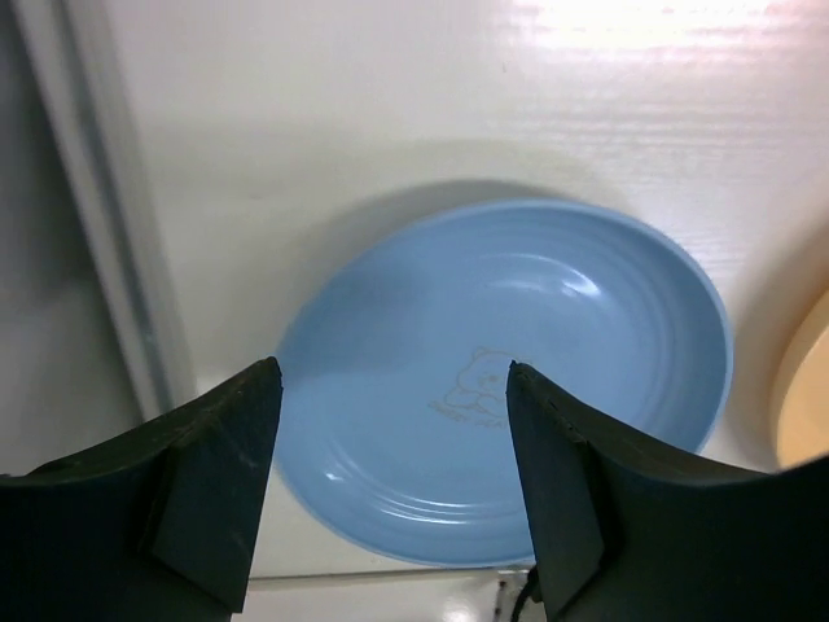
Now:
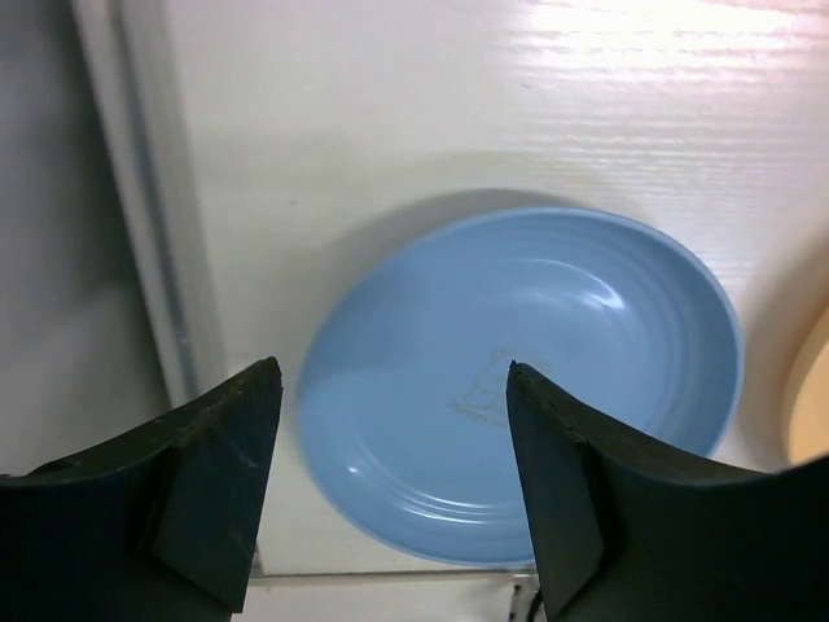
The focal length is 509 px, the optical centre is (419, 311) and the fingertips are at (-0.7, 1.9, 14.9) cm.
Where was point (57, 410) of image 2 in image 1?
[17, 412]
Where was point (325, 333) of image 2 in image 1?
[296, 334]
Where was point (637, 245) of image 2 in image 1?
[623, 238]
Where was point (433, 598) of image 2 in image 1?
[421, 595]
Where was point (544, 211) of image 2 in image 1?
[527, 204]
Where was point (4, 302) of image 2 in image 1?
out of view
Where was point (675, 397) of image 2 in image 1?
[662, 393]
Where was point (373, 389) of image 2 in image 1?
[350, 391]
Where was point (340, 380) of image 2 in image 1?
[314, 382]
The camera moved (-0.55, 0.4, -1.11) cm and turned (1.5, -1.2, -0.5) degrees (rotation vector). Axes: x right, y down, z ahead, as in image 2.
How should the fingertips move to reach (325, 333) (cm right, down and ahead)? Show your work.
Match in image 1: (296, 334)
Lens distortion: small
Without the rotation = (296, 334) rotated by (-1.5, 1.2, 0.5) degrees = (307, 346)
Shift in x = 307 − 325 = -18 px
Pixels from centre = 307 − 419 = -112 px
Depth = (focal length × move right − pixels from centre × move ahead) ÷ shift = (509 × (-0.55) − (-112) × (-1.11)) ÷ (-18) = (-279.95 − 124.32) ÷ (-18) = -404.27 ÷ (-18) = 22.5 cm
Right of the camera = (x − centre x) × depth ÷ focal length = (325 − 419) × 22.5 ÷ 509 = -4.2 cm
Down from the camera = (y − centre y) × depth ÷ focal length = (333 − 311) × 22.5 ÷ 509 = 1.0 cm
Offset = (right, down, depth) − fingertips = (-4.2, 1.0, 22.5) − (-0.7, 1.9, 14.9) = (-3.5, -0.9, 7.6) cm
Between the fingers? no
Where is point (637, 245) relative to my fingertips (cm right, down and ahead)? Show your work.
Match in image 1: (623, 238)
Lens distortion: small
Without the rotation = (623, 238) rotated by (-1.5, 1.2, 0.5) degrees = (635, 253)
Shift in y = 253 − 245 = 8 px, too small to triangulate
Depth ≈ 20.6 cm
Right of the camera = (x − centre x) × depth ÷ focal length = (637 − 419) × 20.6 ÷ 509 = 8.8 cm
Down from the camera = (y − centre y) × depth ÷ focal length = (245 − 311) × 20.6 ÷ 509 = -2.7 cm
Offset = (right, down, depth) − fingertips = (8.8, -2.7, 20.6) − (-0.7, 1.9, 14.9) = (9.5, -4.6, 5.7) cm
Between the fingers? no
